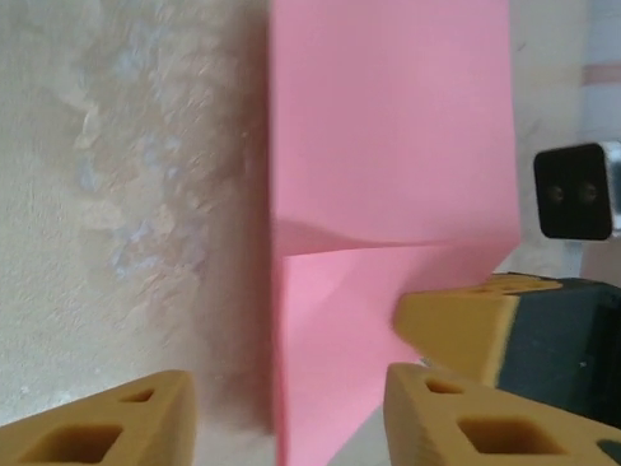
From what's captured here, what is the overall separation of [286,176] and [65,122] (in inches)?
3.06

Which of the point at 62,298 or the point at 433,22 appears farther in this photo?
the point at 433,22

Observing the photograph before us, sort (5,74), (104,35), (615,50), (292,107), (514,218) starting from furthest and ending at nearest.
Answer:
(615,50) → (514,218) → (292,107) → (104,35) → (5,74)

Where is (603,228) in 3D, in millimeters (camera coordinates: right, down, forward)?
(116, -2, 202)

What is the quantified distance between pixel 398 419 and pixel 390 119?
13.1 centimetres

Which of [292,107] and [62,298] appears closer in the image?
[62,298]

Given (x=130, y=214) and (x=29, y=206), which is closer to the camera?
(x=29, y=206)

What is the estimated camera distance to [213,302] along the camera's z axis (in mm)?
203

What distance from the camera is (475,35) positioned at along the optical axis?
7.92 inches

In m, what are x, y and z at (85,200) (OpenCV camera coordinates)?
(-0.072, -0.010, 0.155)

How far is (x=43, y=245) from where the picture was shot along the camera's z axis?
0.147 meters

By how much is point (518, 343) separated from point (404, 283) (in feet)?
0.142

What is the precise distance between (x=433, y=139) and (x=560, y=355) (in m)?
0.090

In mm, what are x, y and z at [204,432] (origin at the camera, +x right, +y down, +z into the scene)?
(-45, 83, 209)

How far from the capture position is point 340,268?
182 mm

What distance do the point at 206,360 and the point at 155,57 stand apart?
12.0 centimetres

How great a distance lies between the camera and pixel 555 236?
226mm

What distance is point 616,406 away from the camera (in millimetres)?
184

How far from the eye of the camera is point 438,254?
193 mm

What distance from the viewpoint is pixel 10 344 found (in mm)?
144

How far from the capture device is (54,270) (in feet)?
0.494

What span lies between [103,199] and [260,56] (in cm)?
9.0

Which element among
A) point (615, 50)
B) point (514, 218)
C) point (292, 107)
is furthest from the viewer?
point (615, 50)
